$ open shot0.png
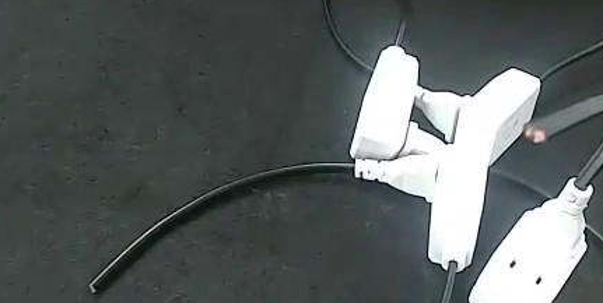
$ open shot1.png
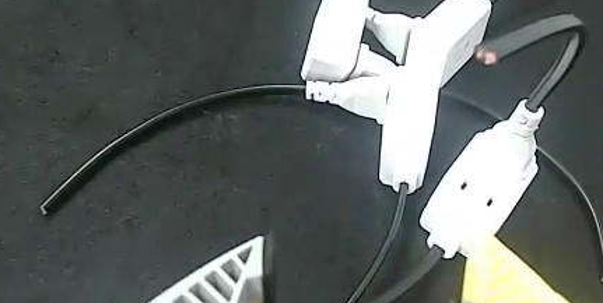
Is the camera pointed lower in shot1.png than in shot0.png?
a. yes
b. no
a. yes

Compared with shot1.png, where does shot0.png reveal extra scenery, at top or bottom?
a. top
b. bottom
a. top

